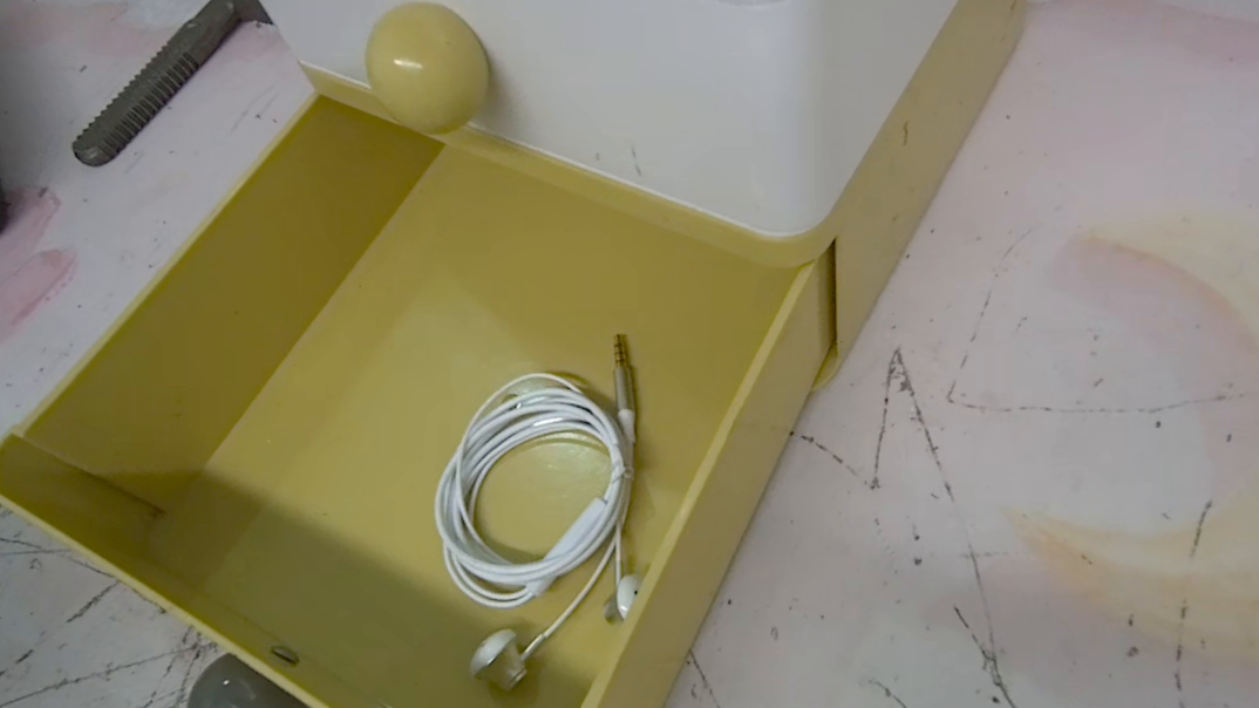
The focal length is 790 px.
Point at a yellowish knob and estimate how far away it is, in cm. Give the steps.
Pixel: (426, 53)
Endpoints: (385, 109), (468, 25)
Span in pixels = √((468 - 385)² + (109 - 25)²) = 118 px
Actual span ≈ 2.8 cm
Distance = focal length · actual span / span in pixels = 790 · 2.8 / 118 = 18.7 cm
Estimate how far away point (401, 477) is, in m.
0.271
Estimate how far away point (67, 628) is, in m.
0.263
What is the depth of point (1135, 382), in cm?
25.5
